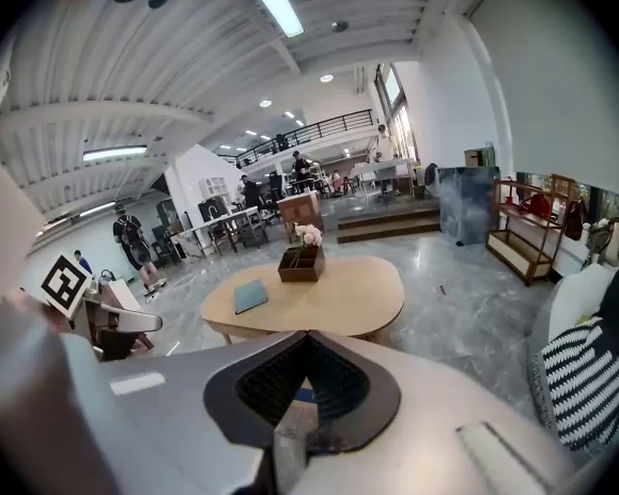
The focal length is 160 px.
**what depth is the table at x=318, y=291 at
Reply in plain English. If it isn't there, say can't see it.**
It's about 0.63 m away.

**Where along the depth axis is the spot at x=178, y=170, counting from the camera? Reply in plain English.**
It's about 3.22 m away.

